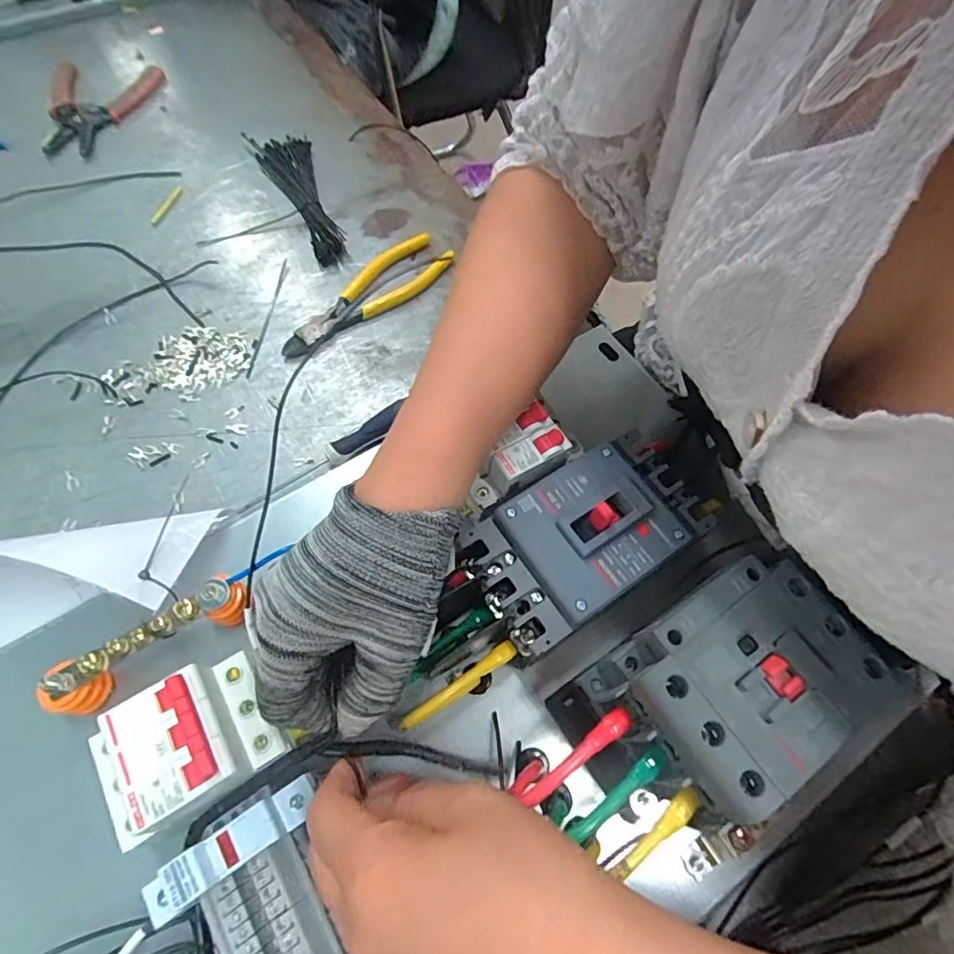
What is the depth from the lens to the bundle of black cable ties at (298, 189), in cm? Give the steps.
Edges: (244, 133), (324, 269)
Physical size across the view ≈ 14.4 cm
Size in pixels = √((324 - 244)² + (269 - 133)²) = 158 px
Focal length ≈ 550 px
Depth = focal length · physical size / size in pixels = 550 · 14.4 / 158 = 50.1 cm
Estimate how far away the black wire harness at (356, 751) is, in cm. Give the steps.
Edges: (186, 832), (502, 766)
Physical size across the view ≈ 15.3 cm
Size in pixels = √((502 - 186)² + (832 - 766)²) = 323 px
Depth = focal length · physical size / size in pixels = 550 · 15.3 / 323 = 26.1 cm
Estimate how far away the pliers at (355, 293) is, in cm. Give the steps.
Edges: (281, 353), (453, 250)
Physical size across the view ≈ 16.6 cm
Size in pixels = √((453 - 281)² + (353 - 250)²) = 200 px
Depth = focal length · physical size / size in pixels = 550 · 16.6 / 200 = 45.6 cm
